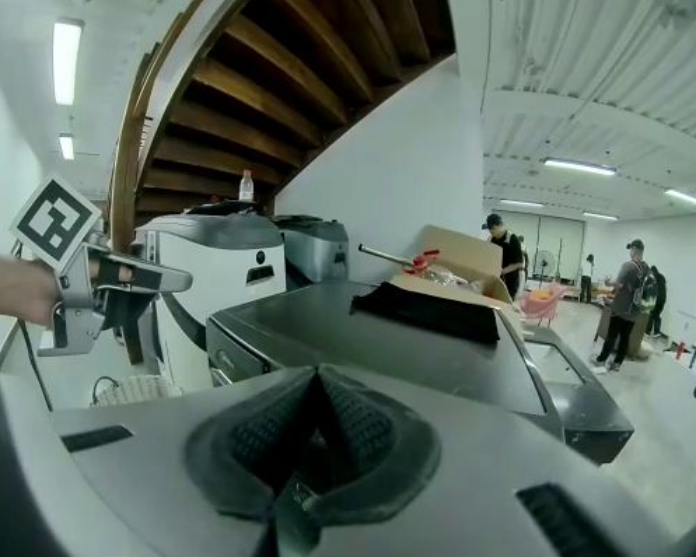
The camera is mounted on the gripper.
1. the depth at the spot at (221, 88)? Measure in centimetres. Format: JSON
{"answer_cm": 72.6}
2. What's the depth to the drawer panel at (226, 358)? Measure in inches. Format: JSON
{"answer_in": 13.4}
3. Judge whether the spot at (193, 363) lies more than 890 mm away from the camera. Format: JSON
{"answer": false}
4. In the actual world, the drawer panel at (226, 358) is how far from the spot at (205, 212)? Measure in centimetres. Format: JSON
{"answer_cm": 59.8}
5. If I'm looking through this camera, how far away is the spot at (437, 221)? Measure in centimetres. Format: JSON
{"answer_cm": 147.5}
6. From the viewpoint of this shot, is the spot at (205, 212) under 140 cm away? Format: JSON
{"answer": true}
